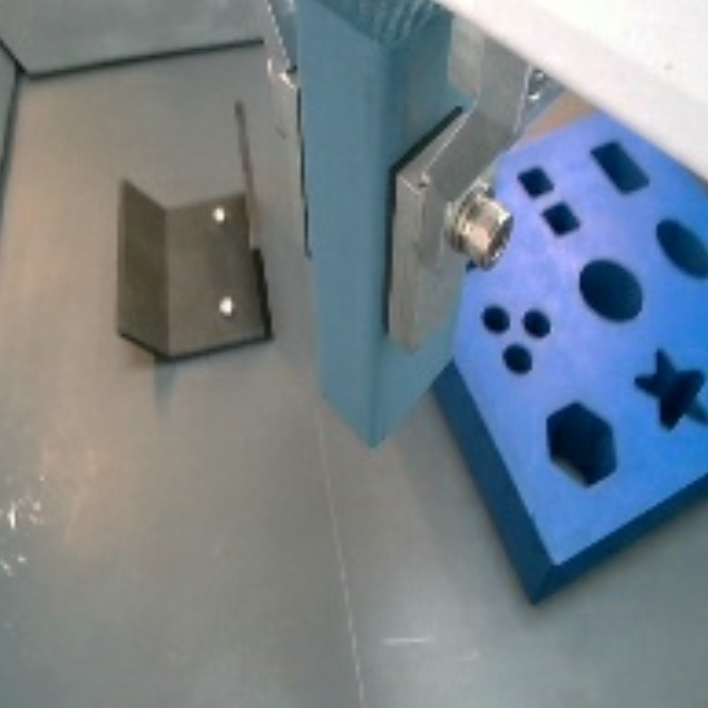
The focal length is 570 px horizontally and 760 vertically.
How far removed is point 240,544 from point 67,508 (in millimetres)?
119

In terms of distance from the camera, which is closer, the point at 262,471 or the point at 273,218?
the point at 262,471

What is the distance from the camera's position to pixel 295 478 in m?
0.383

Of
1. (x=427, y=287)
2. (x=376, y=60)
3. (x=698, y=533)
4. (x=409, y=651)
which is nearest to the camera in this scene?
(x=376, y=60)

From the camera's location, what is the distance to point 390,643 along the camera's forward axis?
1.098 feet

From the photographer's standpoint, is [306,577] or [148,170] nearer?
[306,577]

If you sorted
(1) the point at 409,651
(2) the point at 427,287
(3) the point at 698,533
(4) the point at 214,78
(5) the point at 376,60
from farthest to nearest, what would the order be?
(4) the point at 214,78, (3) the point at 698,533, (1) the point at 409,651, (2) the point at 427,287, (5) the point at 376,60

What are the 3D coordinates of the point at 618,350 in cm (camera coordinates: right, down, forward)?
(16.9, -0.2, 36.7)

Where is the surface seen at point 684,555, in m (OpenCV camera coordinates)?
(0.208, 0.096, 0.358)

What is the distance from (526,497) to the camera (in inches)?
12.68

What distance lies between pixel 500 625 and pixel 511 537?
4.0cm

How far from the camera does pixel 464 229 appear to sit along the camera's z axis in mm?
114

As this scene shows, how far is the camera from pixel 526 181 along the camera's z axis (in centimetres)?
44.9

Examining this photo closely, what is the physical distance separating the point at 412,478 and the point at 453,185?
0.287 meters

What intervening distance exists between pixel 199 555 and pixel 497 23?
1.101ft

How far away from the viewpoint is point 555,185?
0.436 m

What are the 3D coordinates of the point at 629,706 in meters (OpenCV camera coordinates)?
(0.156, 0.150, 0.319)

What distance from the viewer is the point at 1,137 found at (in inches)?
20.91

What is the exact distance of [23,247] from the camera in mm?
479

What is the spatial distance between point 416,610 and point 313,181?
26.5 cm

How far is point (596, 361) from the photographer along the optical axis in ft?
1.193

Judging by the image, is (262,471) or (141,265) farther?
(141,265)

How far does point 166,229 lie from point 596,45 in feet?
1.496
